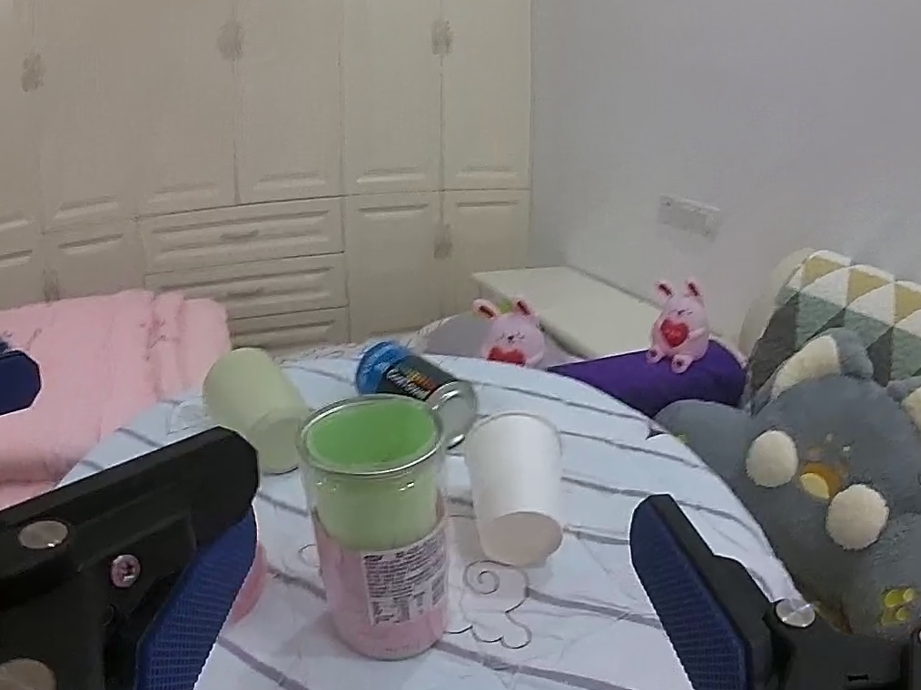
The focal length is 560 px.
Input: Pushed sideways the short way to the frame's border, which border does the grey plush toy hit, left or right?
Output: Right
Input: Would turning the camera left swing it toward or away from the grey plush toy?
Output: Away from
Input: If a depth map placed the white paper cup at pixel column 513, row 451 at the distance where the grey plush toy really is, would the mapped distance for the white paper cup be too low or too high?
Output: Too high
Input: If a flash went off at the camera, which object would its light reach first, the white paper cup or the grey plush toy?
Output: The white paper cup
